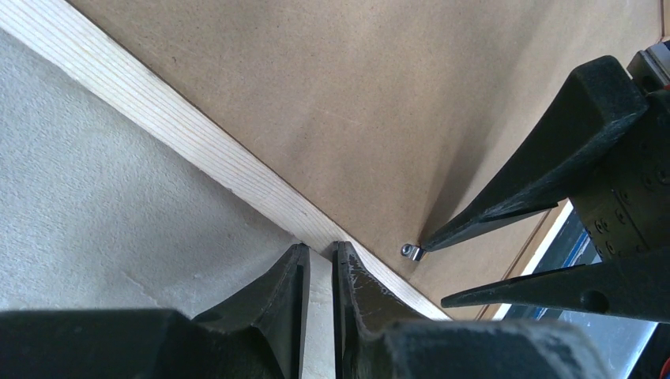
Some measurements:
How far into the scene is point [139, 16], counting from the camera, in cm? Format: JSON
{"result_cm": 10.3}
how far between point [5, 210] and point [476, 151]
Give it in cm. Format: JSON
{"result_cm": 20.8}
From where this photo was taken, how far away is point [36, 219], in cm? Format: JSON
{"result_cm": 10.5}
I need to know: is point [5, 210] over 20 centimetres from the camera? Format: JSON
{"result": false}
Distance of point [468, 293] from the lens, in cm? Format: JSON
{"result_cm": 16.0}
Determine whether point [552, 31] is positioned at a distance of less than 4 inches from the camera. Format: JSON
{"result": false}
